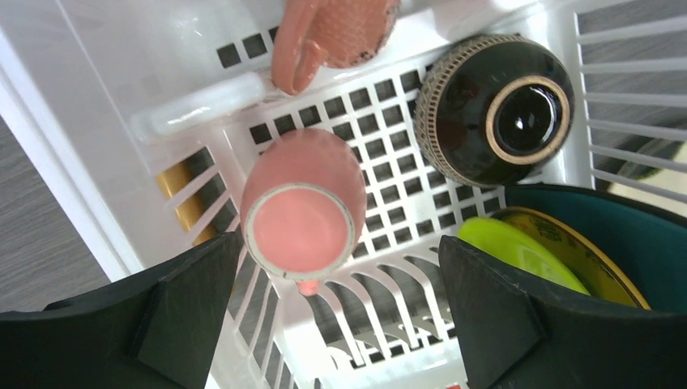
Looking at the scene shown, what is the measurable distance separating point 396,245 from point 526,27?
19.3 centimetres

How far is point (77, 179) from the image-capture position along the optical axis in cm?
13.6

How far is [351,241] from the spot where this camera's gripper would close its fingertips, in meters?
0.037

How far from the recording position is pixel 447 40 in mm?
227

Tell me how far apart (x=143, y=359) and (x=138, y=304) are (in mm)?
13

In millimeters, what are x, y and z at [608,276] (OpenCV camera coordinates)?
(144, 44, 189)

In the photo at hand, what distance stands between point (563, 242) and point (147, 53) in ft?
0.911

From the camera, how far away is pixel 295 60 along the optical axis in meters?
0.170

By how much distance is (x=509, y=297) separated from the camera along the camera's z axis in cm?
8.5

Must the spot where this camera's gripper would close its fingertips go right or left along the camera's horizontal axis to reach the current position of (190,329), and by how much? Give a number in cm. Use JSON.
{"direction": "left", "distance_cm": 4.1}

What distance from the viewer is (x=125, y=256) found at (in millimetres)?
147

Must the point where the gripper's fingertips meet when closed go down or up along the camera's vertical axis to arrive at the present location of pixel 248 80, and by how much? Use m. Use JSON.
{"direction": "up", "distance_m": 0.074}

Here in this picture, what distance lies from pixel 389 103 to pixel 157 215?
176 millimetres

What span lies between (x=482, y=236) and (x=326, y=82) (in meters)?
0.153

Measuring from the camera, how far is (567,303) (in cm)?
7.2

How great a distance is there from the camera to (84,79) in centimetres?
14.6

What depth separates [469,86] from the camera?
0.217 m

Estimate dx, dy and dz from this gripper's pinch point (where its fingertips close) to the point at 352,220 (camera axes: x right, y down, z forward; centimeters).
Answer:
(0.8, -0.5, 3.3)

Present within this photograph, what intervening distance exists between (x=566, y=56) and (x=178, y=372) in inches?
11.62

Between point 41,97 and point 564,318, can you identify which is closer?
point 564,318

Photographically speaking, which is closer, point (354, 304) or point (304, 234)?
point (304, 234)

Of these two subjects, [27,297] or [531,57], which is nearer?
[531,57]

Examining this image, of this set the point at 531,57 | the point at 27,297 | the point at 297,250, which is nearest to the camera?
the point at 297,250

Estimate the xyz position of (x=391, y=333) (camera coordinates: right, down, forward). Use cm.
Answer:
(4.5, 13.0, 32.8)

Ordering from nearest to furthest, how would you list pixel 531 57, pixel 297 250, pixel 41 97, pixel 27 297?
pixel 41 97 < pixel 297 250 < pixel 531 57 < pixel 27 297

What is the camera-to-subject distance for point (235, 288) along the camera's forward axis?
0.220m

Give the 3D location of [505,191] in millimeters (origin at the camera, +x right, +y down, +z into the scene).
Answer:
(129, -3, 278)
